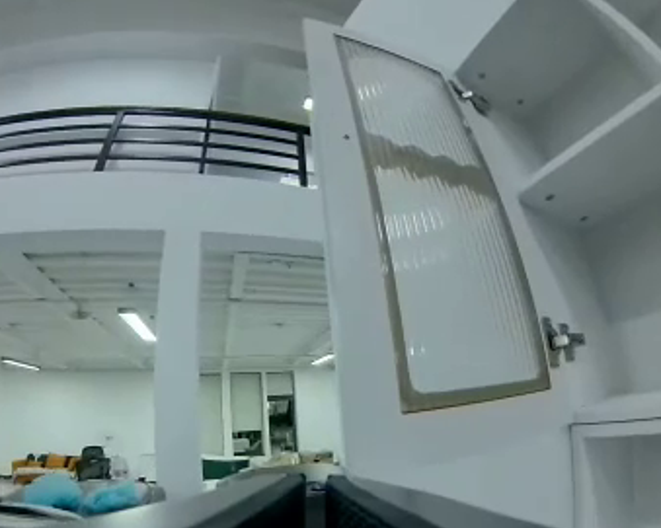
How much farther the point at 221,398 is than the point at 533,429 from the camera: 4.2 m.
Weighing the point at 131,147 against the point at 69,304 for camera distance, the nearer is the point at 131,147.
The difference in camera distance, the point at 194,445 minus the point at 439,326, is 0.9 m.
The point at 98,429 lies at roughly 3.4 m from the camera.
